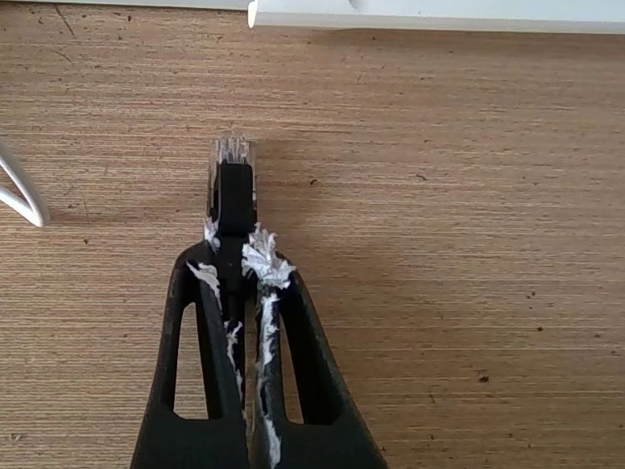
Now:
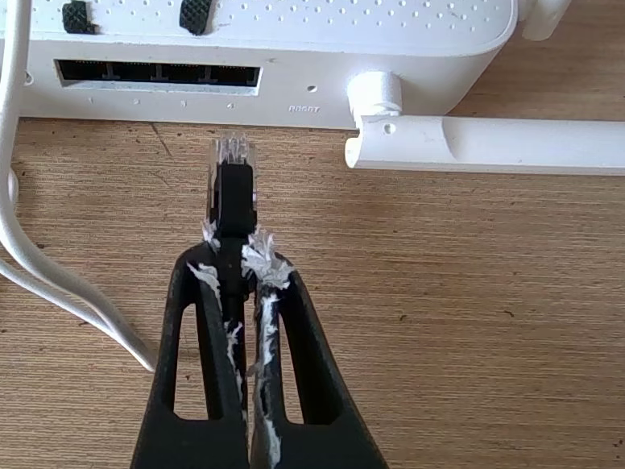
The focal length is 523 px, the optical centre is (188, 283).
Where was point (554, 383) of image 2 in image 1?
[465, 242]
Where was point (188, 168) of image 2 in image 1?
[92, 46]
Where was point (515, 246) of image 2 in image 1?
[423, 117]
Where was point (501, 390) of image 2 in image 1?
[412, 249]
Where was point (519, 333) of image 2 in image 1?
[429, 195]
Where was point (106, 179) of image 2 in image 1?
[5, 56]
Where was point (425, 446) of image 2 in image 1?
[336, 304]
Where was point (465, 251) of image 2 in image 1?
[374, 122]
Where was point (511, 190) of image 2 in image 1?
[418, 68]
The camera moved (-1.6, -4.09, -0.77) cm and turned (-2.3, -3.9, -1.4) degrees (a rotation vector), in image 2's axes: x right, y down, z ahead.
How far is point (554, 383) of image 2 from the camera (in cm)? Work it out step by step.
Same point in image 1: (465, 242)
Lens distortion: small
Without the rotation = (465, 242) rotated by (2.3, 3.9, 1.4) degrees = (515, 226)
Disparity in y = 226 - 383 = -157 px
Pixels from centre = 226 - 283 = -57 px
Depth = (focal length × move down - pixels from centre × move ahead) / disparity = (523 × (-4.09) - (-57) × (-0.77)) / (-157) = (-2139.07 - 43.89) / (-157) = -2182.96 / (-157) = 13.9 cm
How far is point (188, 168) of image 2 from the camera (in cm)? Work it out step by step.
Same point in image 1: (92, 46)
Lens distortion: small
Without the rotation = (92, 46) rotated by (2.3, 3.9, 1.4) degrees = (133, 21)
Disparity in y = 21 - 168 = -147 px
Pixels from centre = 21 - 283 = -262 px
Depth = (focal length × move down - pixels from centre × move ahead) / disparity = (523 × (-4.09) - (-262) × (-0.77)) / (-147) = (-2139.07 - 201.74) / (-147) = -2340.81 / (-147) = 15.9 cm
